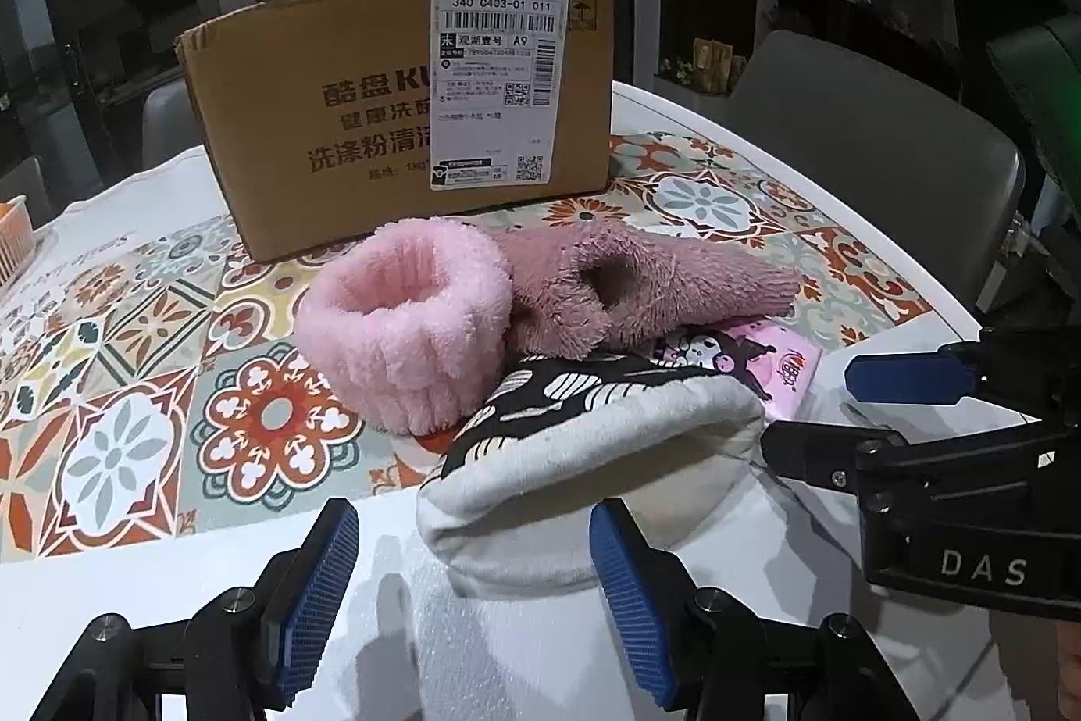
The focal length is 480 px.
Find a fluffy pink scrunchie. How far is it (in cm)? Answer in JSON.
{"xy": [403, 321], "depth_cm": 13.7}
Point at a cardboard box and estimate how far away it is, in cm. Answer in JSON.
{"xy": [308, 91], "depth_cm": 19.7}
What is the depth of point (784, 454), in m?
0.12
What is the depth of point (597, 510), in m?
0.11
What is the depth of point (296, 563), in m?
0.09
